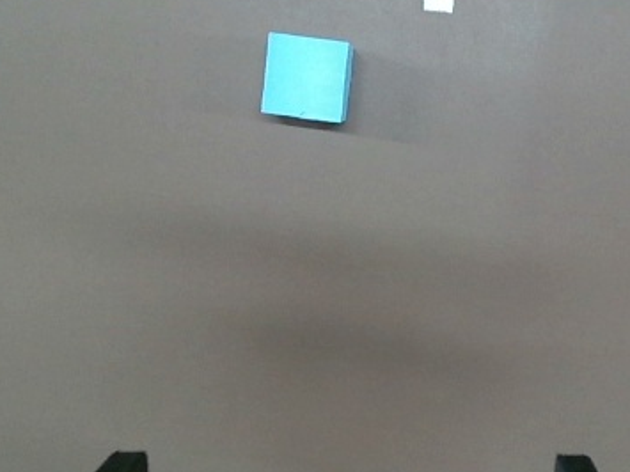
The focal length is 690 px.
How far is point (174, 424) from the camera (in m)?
0.622
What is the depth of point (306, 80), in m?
0.533
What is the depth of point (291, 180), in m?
0.587
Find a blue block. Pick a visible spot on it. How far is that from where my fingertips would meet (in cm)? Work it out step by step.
Where the fingertips would meet: at (354, 468), depth: about 16.4 cm
Blue block: at (307, 68), depth: about 53.1 cm
Ahead = object depth - fingertip depth = 53.1 - 16.4 = 36.7 cm
Right of the fingertips: about -5.9 cm
Down from the fingertips: about -17.0 cm
Total distance = sqrt(ahead^2 + right^2 + down^2) = sqrt(36.7^2 + (-5.9)^2 + (-17.0)^2) = 40.9 cm
